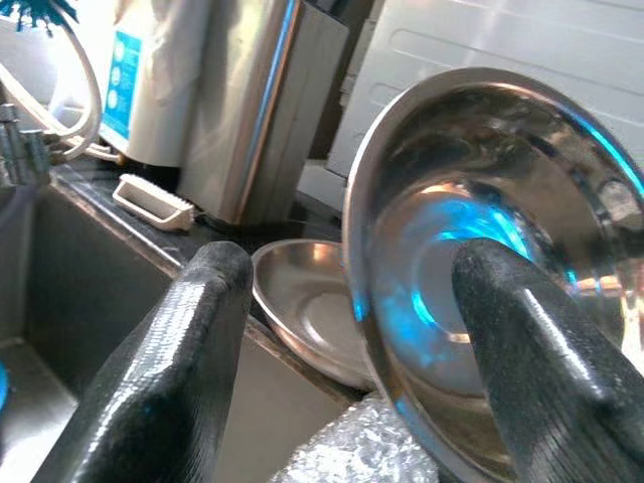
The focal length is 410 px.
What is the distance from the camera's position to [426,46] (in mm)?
548

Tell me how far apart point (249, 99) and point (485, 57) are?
0.333m

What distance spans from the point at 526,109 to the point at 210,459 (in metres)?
0.159

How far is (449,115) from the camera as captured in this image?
14.9cm

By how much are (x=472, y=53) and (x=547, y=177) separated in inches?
16.82

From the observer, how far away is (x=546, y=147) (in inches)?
6.53

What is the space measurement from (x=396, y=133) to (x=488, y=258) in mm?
60

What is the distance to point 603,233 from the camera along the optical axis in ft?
0.558

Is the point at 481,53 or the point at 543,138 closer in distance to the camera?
the point at 543,138

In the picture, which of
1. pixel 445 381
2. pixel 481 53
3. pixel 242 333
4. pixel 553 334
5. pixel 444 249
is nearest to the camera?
pixel 553 334

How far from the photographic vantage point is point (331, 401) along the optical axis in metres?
0.255

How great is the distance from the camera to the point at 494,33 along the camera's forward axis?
510 millimetres

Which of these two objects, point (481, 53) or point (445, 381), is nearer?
point (445, 381)

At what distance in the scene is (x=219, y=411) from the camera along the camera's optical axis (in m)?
0.071

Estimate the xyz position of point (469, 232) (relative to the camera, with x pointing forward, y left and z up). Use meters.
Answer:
(0.172, -0.062, 0.003)

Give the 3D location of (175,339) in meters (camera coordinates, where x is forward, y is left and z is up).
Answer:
(0.061, 0.023, -0.015)

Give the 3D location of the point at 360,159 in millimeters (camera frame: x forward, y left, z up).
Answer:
(120, -11, 24)

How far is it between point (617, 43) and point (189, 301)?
1.887ft

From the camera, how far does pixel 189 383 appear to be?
59 mm

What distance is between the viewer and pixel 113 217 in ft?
1.161

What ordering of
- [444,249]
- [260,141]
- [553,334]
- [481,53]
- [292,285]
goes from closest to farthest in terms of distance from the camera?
[553,334] < [444,249] < [292,285] < [260,141] < [481,53]

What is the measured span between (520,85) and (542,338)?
119mm

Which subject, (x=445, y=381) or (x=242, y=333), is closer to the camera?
(x=242, y=333)
